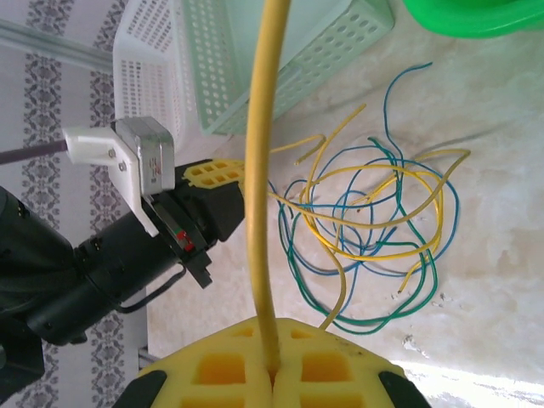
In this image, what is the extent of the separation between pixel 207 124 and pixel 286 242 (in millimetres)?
187

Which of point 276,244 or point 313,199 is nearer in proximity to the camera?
point 313,199

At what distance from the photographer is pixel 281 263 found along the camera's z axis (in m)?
0.434

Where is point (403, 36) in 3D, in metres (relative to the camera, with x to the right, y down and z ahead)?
(0.125, -0.163, 0.317)

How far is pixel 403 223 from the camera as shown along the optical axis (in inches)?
12.27

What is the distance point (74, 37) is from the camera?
78.2cm

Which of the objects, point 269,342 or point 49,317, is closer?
point 269,342

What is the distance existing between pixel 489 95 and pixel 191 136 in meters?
0.328

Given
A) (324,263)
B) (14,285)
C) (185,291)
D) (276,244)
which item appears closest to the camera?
(14,285)

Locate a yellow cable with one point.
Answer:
[262, 170]

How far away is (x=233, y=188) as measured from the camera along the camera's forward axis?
0.269 meters

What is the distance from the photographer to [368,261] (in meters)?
0.337

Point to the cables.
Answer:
(365, 229)

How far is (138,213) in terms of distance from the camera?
227 millimetres

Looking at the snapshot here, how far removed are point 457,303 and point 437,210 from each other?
0.259 feet

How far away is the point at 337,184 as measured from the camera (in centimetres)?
37.0

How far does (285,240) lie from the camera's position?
1.408ft

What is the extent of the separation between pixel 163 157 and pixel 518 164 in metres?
0.254

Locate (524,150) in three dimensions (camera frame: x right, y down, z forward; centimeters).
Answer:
(18.5, -4.2, 24.2)
